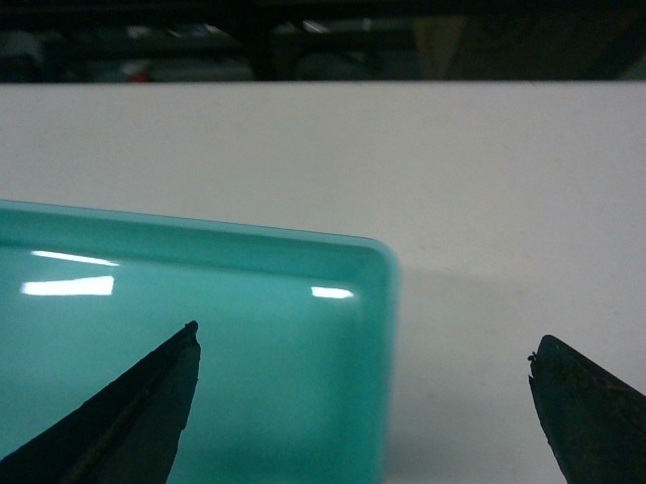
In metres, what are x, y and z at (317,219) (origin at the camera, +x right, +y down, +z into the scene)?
(-0.008, -0.021, 0.266)

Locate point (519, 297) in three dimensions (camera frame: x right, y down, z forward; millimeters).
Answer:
(116, 29, 248)

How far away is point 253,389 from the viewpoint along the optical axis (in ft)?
0.799

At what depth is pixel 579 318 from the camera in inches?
9.63

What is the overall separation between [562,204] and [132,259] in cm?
28.0

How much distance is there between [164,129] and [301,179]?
10.8 cm

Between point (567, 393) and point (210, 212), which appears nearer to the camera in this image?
point (567, 393)

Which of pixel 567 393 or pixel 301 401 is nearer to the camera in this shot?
pixel 567 393

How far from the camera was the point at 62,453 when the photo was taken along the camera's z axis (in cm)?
6.0

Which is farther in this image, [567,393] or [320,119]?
[320,119]

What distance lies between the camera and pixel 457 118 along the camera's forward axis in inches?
11.07

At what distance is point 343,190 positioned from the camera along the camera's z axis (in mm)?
271

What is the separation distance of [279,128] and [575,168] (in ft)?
0.667

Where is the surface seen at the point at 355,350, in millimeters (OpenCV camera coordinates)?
(15, 61, 244)

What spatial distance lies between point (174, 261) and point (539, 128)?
26.1 cm

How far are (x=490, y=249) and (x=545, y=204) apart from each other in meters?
0.050

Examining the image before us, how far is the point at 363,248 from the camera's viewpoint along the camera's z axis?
0.698ft

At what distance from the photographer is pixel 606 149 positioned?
0.271m

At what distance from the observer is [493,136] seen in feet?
0.907

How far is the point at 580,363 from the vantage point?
0.081 m

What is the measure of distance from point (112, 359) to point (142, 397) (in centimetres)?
20.7
